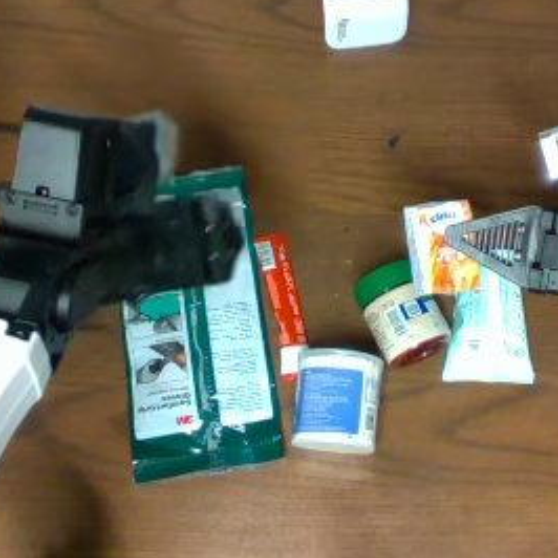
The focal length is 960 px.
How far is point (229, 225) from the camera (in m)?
0.719
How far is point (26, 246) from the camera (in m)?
0.527
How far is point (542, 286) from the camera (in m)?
0.720
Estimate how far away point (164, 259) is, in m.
0.670
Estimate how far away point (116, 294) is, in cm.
64.0
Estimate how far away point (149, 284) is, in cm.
66.8
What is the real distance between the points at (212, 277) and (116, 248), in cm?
8.4
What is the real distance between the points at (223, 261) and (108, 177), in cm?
12.2
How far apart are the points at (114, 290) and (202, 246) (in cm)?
7.9
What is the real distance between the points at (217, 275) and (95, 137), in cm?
14.8
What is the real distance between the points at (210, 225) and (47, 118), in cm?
16.4
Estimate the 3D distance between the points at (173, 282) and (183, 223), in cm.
4.3
